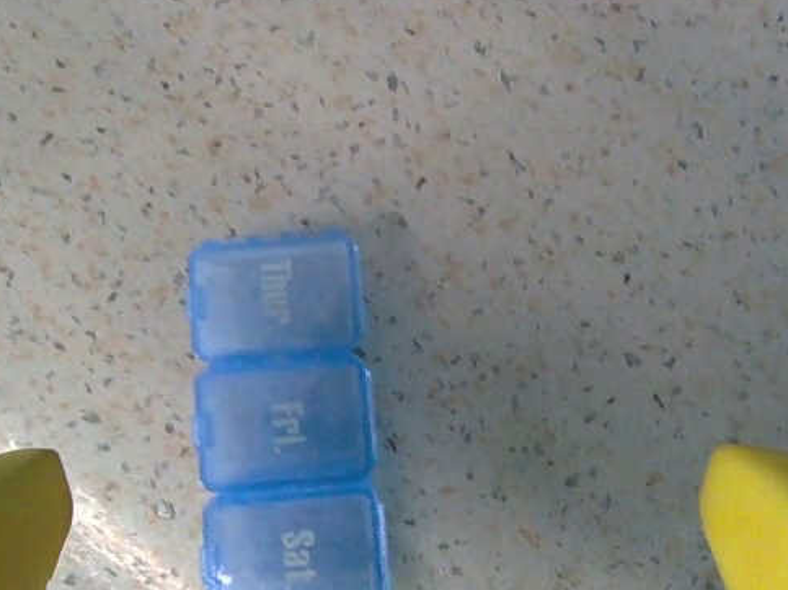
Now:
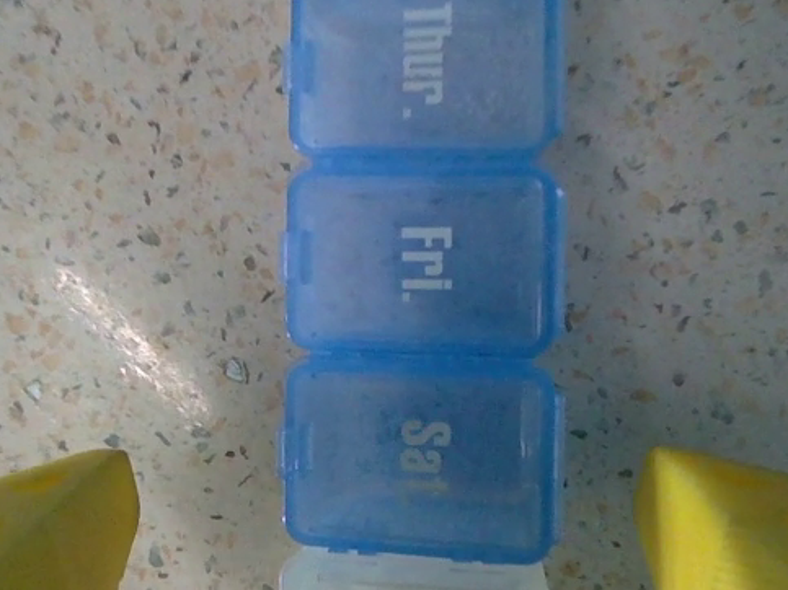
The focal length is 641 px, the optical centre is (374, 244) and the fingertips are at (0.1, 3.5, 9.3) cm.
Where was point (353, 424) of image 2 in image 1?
[251, 539]
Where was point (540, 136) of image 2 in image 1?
[353, 337]
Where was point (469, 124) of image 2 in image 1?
[307, 333]
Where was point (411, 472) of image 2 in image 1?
[291, 567]
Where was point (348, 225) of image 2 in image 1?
[236, 405]
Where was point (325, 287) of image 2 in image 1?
[224, 448]
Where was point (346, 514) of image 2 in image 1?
out of view
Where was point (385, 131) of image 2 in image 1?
[256, 342]
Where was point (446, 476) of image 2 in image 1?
[314, 566]
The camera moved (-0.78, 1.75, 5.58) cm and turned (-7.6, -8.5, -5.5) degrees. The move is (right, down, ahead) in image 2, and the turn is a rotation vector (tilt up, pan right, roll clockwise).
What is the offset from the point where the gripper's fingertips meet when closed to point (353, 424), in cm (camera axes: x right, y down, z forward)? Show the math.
Same point in image 1: (251, 539)
Lens distortion: small
Without the rotation = (251, 539) rotated by (7.6, 8.5, 5.5) degrees = (329, 429)
Parallax in x = 329 − 353 = -24 px
Pixels from centre = 329 − 374 = -45 px
Depth = (focal length × move right − pixels from centre × move ahead) ÷ parallax = (641 × (-0.78) − (-45) × 5.58) ÷ (-24) = (-499.98 − (-251.1)) ÷ (-24) = -248.88 ÷ (-24) = 10.4 cm
Right of the camera = (x − centre x) × depth ÷ focal length = (353 − 374) × 10.4 ÷ 641 = -0.3 cm
Down from the camera = (y − centre y) × depth ÷ focal length = (424 − 244) × 10.4 ÷ 641 = 2.9 cm
From the fingertips = (right, down, depth) − fingertips = (-0.3, 2.9, 10.4) − (0.1, 3.5, 9.3) = (-0.4, -0.6, 1.1) cm
Would the fingertips close on that exact spot? maybe
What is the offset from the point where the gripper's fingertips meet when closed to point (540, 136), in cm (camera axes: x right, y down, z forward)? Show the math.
Same point in image 1: (353, 337)
Lens distortion: small
Without the rotation = (353, 337) rotated by (7.6, 8.5, 5.5) degrees = (443, 254)
Parallax in y = 254 − 136 = 118 px
Pixels from centre = 254 − 244 = 10 px
Depth = (focal length × move down − pixels from centre × move ahead) ÷ parallax = (641 × 1.75 − 10 × 5.58) ÷ 118 = (1121.75 − 55.8) ÷ 118 = 1065.95 ÷ 118 = 9.0 cm
Right of the camera = (x − centre x) × depth ÷ focal length = (540 − 374) × 9.0 ÷ 641 = 2.3 cm
Down from the camera = (y − centre y) × depth ÷ focal length = (136 − 244) × 9.0 ÷ 641 = -1.5 cm
From the fingertips = (right, down, depth) − fingertips = (2.3, -1.5, 9.0) − (0.1, 3.5, 9.3) = (2.2, -5.0, -0.3) cm
Would the fingertips close on that exact spot? no
